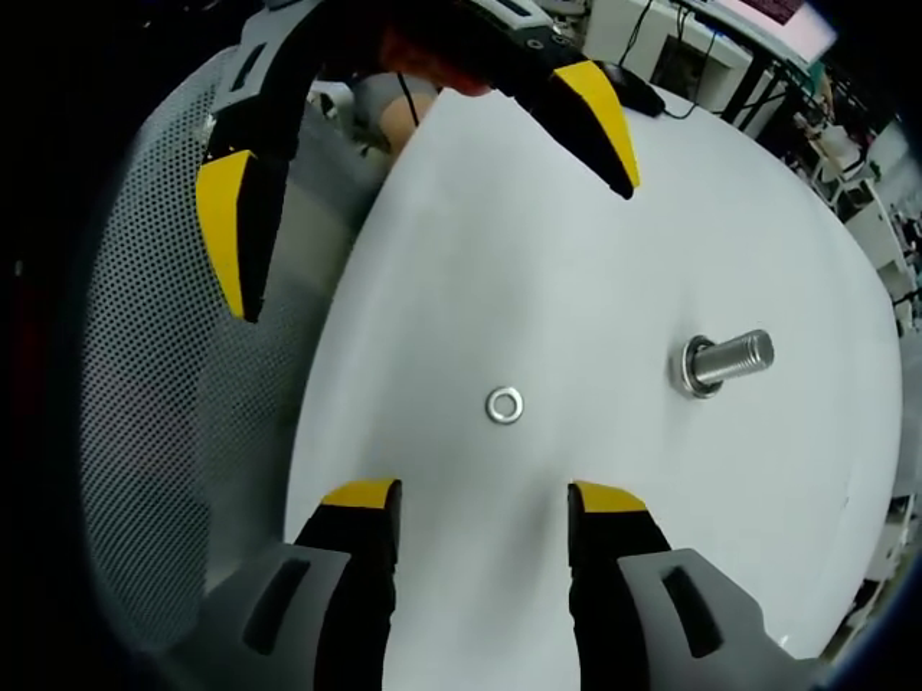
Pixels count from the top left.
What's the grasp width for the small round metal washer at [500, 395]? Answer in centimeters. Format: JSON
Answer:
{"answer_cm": 1.9}
